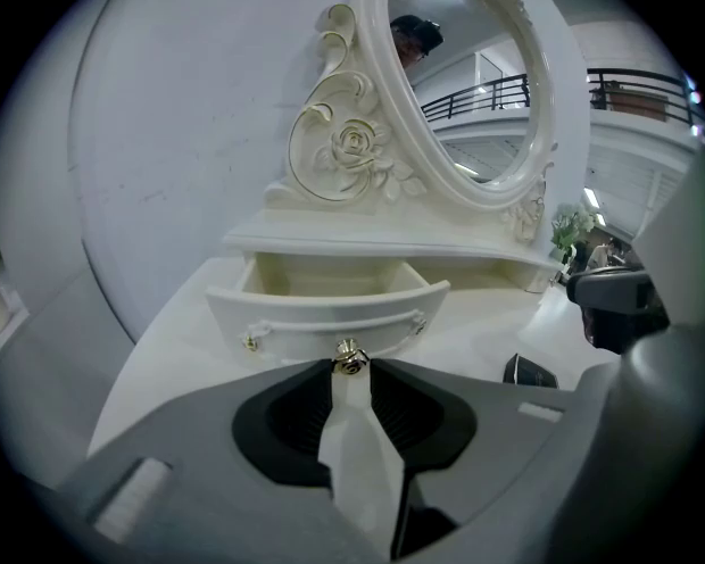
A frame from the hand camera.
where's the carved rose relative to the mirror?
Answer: The carved rose is next to the mirror, on its left side.
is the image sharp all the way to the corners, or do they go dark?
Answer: Corners go dark, fisheye-style vignetting
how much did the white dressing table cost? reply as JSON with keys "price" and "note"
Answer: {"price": null, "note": "can't tell the price from the photo"}
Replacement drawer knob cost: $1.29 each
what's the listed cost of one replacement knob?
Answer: $1.29 each
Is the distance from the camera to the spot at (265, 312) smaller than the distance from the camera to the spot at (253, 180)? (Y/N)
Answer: Y
